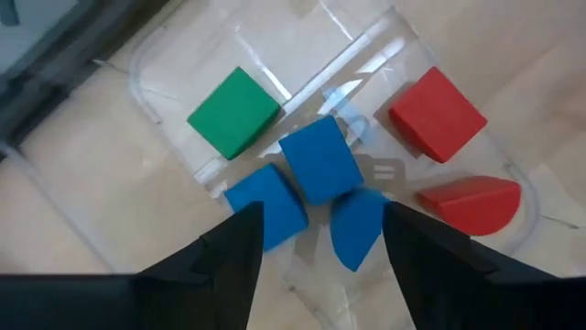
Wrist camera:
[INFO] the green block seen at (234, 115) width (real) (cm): 4.0
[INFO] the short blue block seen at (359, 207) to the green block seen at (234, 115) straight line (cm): 7.8
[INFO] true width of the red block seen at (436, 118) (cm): 3.9
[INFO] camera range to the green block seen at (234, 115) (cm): 15.4
